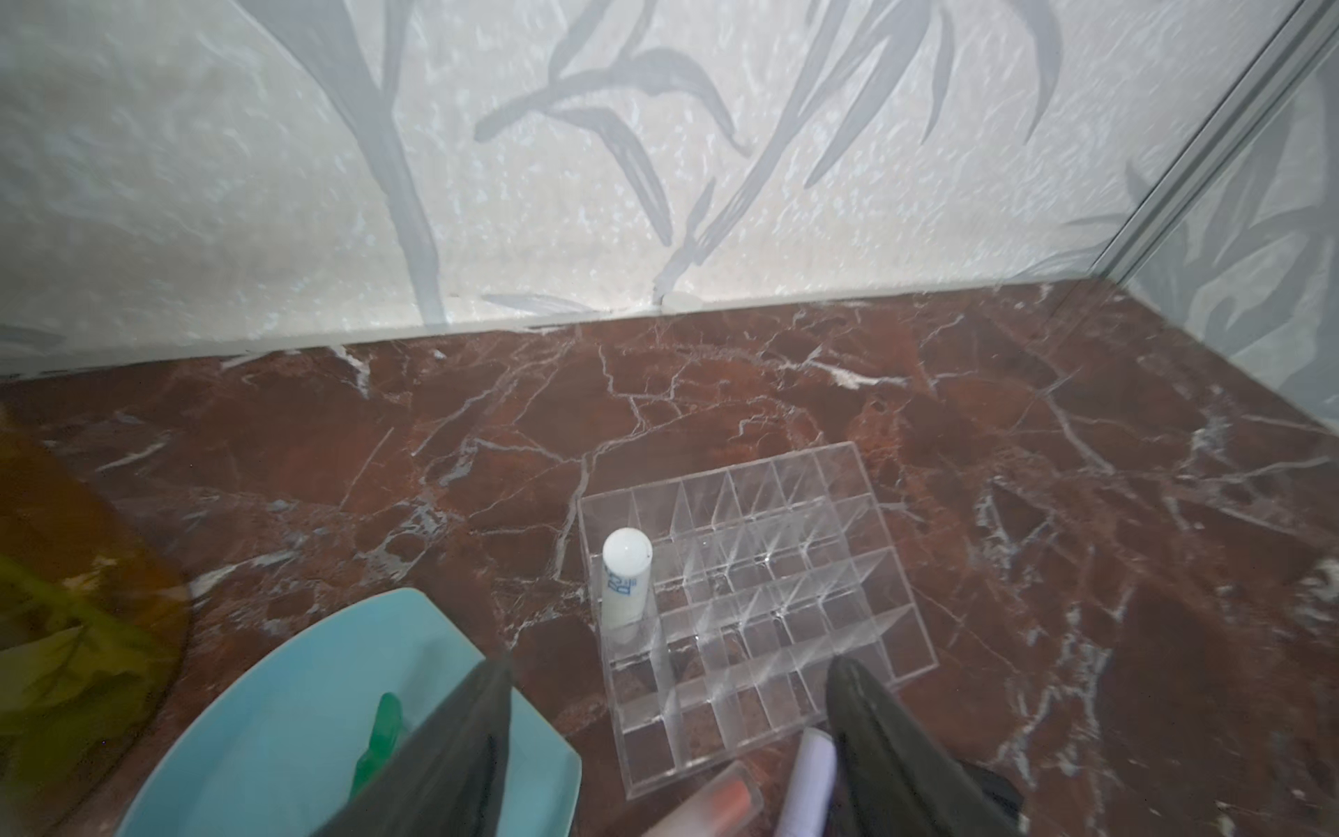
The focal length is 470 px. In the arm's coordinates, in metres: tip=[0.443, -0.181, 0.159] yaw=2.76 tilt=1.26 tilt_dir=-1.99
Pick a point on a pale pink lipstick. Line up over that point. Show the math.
Pale pink lipstick: pixel (714, 798)
Where the gripper would land: (625, 806)
Gap right in the picture ≈ 0.035 m
Gap up in the picture ≈ 0.001 m
Picture right, in the arm's axes = (cos(yaw), sin(yaw)) = (cos(2.76), sin(2.76)) = (-0.928, 0.372)
Picture up, in the arm's axes = (-sin(yaw), cos(yaw)) = (-0.372, -0.928)
Move = gap right × picture right + gap up × picture up = 0.035 × (-0.928, 0.372) + 0.001 × (-0.372, -0.928) = (-0.033, 0.012) m
Goal = tip + move = (0.443, -0.181) + (-0.033, 0.012) = (0.410, -0.169) m
Length of the move = √((-0.033)² + 0.012²) = 0.035 m
Lined up already (within 0.02 m)? 0.035 ≥ 0.02, so no
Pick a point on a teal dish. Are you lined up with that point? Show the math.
Teal dish: pixel (289, 724)
Where the gripper would land: (625, 806)
Gap right in the picture ≈ -0.145 m
Gap up in the picture ≈ 0.024 m
Picture right, in the arm's axes = (cos(yaw), sin(yaw)) = (cos(2.76), sin(2.76)) = (-0.928, 0.372)
Picture up, in the arm's axes = (-sin(yaw), cos(yaw)) = (-0.372, -0.928)
Move = gap right × picture right + gap up × picture up = -0.145 × (-0.928, 0.372) + 0.024 × (-0.372, -0.928) = (0.126, -0.076) m
Goal = tip + move = (0.443, -0.181) + (0.126, -0.076) = (0.569, -0.257) m
Length of the move = √(0.126² + (-0.076)²) = 0.147 m
Lined up (within 0.02 m)? 0.147 ≥ 0.02, so no
